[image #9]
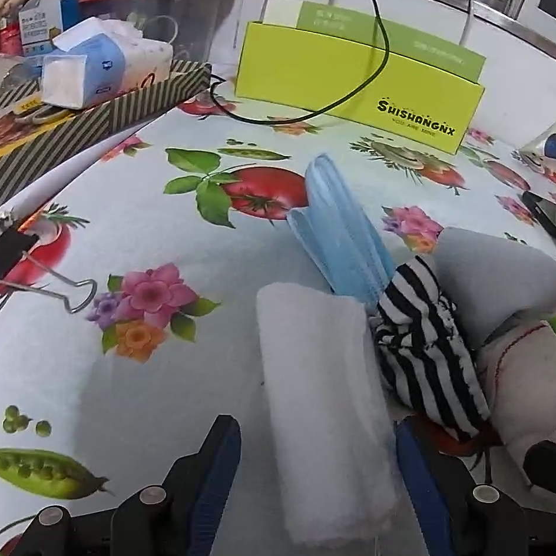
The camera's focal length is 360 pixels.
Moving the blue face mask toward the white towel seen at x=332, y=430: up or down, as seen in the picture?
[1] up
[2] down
2
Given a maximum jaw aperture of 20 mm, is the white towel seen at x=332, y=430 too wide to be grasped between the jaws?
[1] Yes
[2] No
1
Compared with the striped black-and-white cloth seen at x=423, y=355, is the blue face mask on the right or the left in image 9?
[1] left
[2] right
1
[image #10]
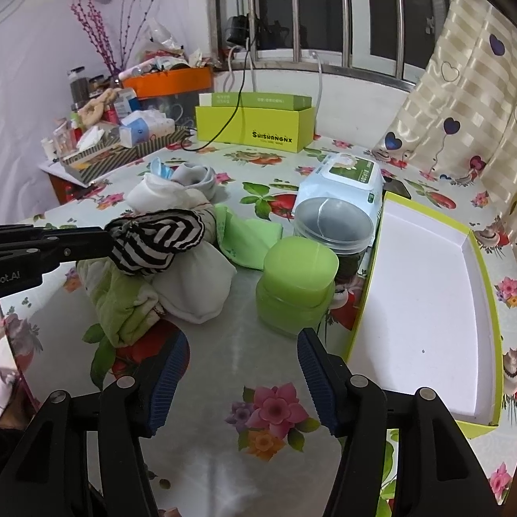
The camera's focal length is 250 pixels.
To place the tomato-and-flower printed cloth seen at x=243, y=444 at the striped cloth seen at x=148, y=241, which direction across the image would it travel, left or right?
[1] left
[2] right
1
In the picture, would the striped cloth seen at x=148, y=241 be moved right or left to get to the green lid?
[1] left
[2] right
2
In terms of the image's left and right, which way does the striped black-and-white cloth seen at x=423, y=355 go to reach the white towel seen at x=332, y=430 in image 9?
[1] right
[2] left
2
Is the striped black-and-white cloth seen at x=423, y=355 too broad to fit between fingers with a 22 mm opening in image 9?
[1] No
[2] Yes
2
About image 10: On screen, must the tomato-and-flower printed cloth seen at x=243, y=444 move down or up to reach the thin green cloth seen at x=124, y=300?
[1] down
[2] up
2
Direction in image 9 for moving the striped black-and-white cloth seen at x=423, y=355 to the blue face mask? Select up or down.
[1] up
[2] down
1
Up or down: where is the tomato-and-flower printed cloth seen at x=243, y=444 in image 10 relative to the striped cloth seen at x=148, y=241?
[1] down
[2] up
1
